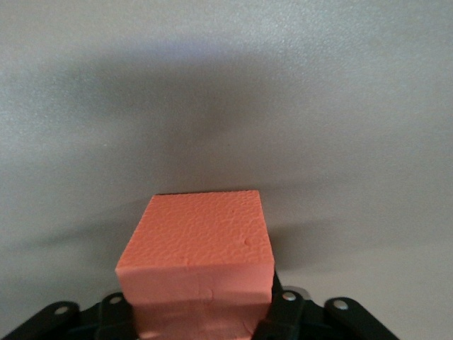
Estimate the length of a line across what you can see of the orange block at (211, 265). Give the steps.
Real size ≈ 5.9 cm
Endpoints: (116, 269), (273, 264)
Apparent size = sqrt((273 - 116)^2 + (269 - 264)^2) = 157 px
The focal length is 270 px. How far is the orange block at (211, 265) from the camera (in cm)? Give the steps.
Depth = focal length * real size / apparent size = 270 * 5.9 / 157 = 10.1 cm
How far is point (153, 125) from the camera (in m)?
0.142
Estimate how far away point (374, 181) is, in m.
0.151
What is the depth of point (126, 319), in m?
0.098
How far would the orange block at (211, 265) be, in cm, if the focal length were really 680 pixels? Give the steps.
Depth = focal length * real size / apparent size = 680 * 5.9 / 157 = 25.6 cm
